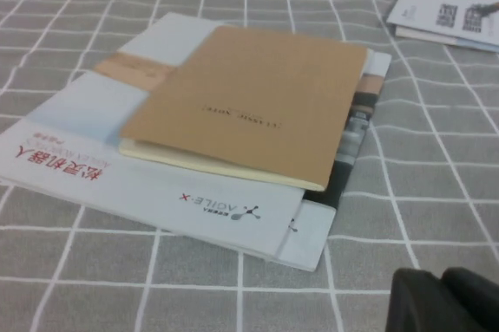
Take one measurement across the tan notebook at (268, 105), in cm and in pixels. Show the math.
Actual size ≈ 14.5 cm
Endpoints: (158, 86), (346, 119)
Apparent size = √((346 - 158)² + (119 - 86)²) = 191 px
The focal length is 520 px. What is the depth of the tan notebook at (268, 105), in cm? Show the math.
Distance = focal length × actual size / apparent size = 520 × 14.5 / 191 = 39.5 cm
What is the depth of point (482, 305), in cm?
9.1
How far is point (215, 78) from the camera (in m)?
0.418
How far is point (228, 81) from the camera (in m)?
0.415
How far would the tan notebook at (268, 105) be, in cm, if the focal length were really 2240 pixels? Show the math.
Distance = focal length × actual size / apparent size = 2240 × 14.5 / 191 = 170.1 cm
